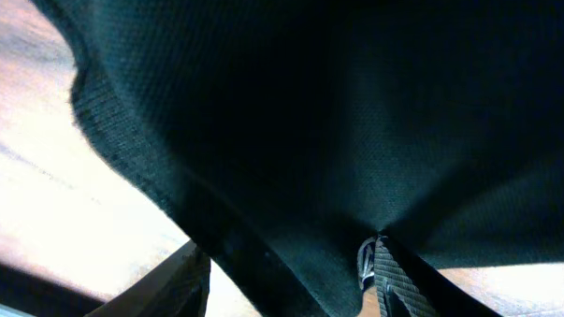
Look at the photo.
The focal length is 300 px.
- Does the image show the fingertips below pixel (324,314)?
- No.
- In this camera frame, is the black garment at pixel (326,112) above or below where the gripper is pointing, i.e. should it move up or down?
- Up.
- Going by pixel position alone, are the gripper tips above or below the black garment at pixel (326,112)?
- Below.
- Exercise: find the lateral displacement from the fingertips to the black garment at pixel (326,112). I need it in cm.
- 0.9 centimetres to the right.
